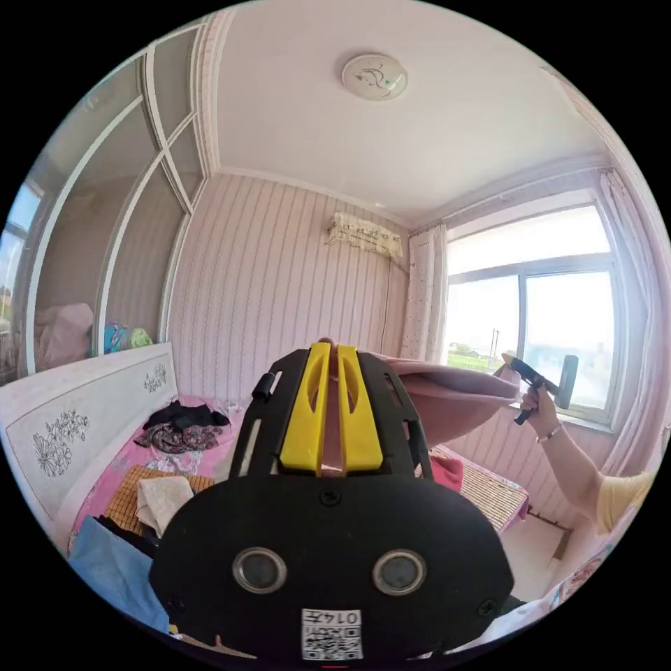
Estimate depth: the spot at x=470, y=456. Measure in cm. The depth is 146.6 centimeters.
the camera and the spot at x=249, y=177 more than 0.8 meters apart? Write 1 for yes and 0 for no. 1
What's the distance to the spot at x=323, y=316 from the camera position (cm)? Maybe 222.8 centimeters.
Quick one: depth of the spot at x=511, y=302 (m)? I'd say 1.550 meters.
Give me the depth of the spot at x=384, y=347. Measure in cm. The depth is 257.3 centimeters.
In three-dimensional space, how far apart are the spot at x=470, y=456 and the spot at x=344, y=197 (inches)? Straight line: 134.6 inches.
